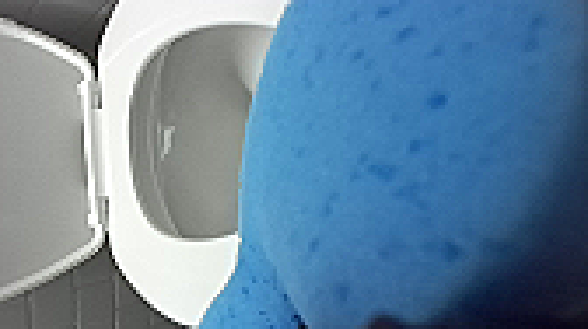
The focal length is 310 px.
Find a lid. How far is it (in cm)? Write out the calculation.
Pixel: (50, 236)
Edges: (52, 43), (52, 278)
Size in the image = 278 - 43 = 235 px
Physical size ≈ 32.6 cm
Depth = focal length · physical size / size in the image = 310 · 32.6 / 235 = 43.0 cm
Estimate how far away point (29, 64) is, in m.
0.418
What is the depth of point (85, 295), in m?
0.734
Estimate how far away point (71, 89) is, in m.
0.443
